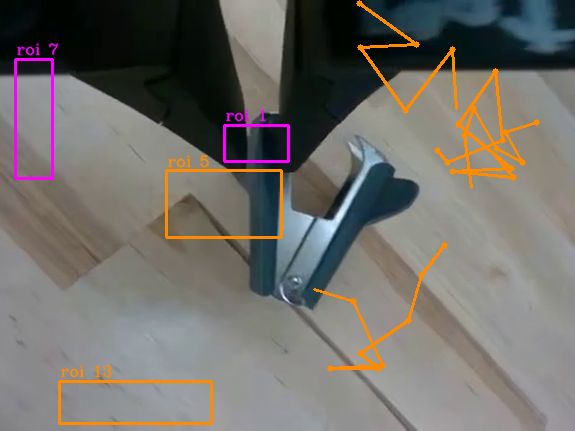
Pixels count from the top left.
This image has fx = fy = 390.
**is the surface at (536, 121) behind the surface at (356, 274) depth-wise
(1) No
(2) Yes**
2

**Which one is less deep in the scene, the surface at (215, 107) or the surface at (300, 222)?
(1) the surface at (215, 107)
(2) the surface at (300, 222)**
1

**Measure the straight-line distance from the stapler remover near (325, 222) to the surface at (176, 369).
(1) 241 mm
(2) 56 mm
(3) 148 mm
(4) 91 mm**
2

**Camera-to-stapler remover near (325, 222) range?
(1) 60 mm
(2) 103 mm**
2

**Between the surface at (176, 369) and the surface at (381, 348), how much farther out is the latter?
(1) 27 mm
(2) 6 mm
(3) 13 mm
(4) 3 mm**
1

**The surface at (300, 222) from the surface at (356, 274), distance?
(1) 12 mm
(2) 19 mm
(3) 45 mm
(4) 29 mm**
3

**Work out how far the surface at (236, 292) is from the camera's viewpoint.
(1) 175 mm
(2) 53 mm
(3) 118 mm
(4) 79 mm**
3

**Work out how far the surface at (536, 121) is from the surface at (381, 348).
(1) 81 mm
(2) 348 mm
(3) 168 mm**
3

